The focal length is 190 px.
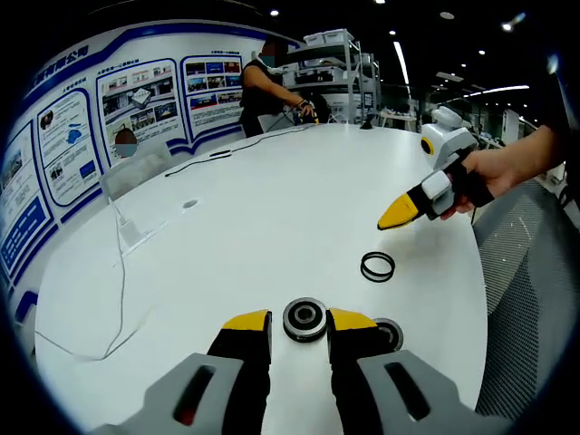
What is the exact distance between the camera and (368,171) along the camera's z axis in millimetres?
489

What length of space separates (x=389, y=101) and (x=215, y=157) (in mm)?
6529

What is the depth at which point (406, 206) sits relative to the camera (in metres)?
0.190

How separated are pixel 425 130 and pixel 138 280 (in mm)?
487

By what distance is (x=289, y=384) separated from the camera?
0.396 ft

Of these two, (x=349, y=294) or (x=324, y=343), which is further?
(x=349, y=294)

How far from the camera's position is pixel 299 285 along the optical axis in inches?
8.48

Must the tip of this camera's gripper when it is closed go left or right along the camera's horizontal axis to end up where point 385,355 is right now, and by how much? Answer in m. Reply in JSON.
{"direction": "right", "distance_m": 0.033}

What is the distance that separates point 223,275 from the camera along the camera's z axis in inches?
9.20

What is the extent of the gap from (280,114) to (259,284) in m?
1.589

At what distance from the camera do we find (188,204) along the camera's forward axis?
1.404ft

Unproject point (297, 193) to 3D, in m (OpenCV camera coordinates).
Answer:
(0.005, -0.062, 0.410)

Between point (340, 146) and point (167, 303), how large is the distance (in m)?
0.797

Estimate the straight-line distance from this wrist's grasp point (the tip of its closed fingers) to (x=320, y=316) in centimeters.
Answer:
5.6

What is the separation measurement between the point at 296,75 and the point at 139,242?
2697 millimetres

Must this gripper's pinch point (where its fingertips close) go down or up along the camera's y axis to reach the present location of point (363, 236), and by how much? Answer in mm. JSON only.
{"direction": "up", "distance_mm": 38}

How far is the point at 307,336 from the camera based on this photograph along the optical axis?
14.6cm

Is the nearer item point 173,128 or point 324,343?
point 324,343

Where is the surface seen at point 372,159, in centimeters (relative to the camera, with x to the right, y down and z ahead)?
(26.3, -21.4, 58.9)

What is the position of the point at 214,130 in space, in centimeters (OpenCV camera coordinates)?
(-103.9, -118.2, 210.0)

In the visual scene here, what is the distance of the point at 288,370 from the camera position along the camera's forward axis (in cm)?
13.3

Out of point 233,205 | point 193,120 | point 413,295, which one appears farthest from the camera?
point 193,120

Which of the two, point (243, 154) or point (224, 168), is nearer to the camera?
point (224, 168)

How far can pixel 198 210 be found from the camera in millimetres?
393

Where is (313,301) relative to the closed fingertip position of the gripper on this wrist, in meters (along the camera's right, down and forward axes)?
(0.014, 0.018, 0.059)

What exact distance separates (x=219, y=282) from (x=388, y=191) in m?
0.373

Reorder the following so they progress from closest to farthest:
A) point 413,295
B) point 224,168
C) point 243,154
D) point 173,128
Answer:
1. point 413,295
2. point 224,168
3. point 243,154
4. point 173,128
